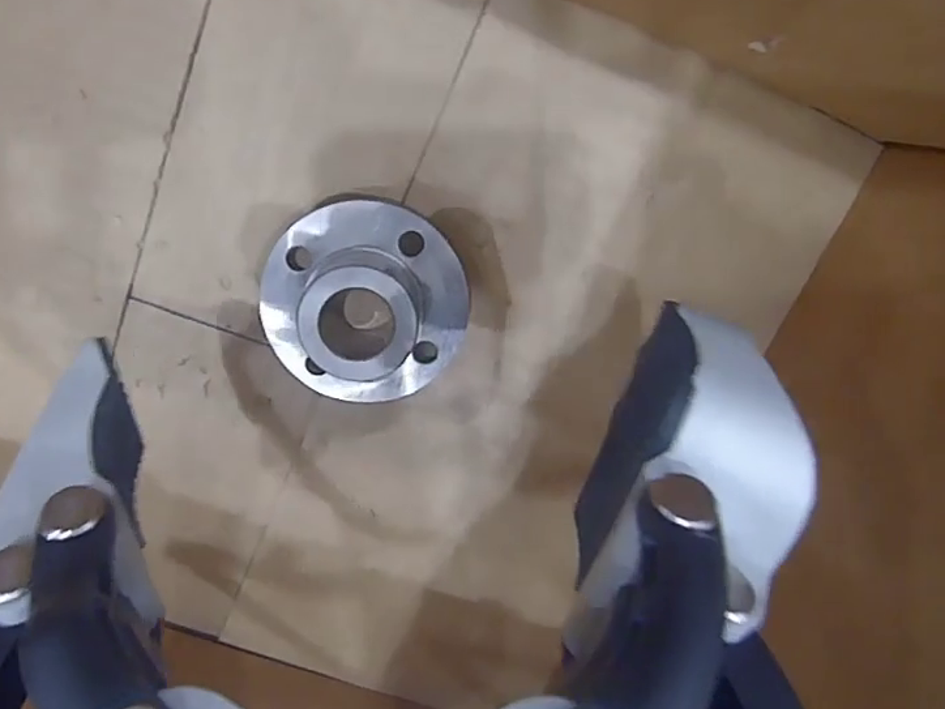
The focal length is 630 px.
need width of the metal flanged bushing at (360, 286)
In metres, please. 0.055
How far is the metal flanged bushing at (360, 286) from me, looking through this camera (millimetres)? 157
